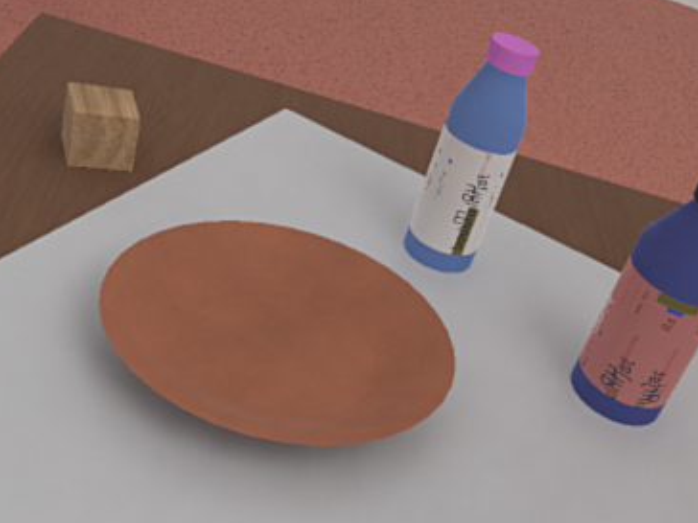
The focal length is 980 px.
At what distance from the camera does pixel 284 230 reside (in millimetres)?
600

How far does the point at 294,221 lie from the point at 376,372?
0.509 feet

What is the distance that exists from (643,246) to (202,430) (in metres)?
0.25

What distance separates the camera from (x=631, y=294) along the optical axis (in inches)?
21.09

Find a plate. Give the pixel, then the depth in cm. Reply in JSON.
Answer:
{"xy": [277, 332], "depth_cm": 54.7}

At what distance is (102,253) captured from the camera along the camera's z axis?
573mm

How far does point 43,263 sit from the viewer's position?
1.812 ft

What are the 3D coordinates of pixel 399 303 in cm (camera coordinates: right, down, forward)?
(3.0, 2.5, 57.7)

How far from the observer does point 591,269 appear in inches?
28.18

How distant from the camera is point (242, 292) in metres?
0.57

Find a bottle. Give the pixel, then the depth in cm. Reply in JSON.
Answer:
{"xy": [664, 303], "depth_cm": 52.1}

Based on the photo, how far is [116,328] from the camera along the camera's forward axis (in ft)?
1.60

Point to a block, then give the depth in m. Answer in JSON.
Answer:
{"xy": [100, 127], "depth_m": 0.633}

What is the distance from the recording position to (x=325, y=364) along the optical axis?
0.53 meters

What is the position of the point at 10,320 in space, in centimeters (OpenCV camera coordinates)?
(-16.3, 3.0, 50.8)
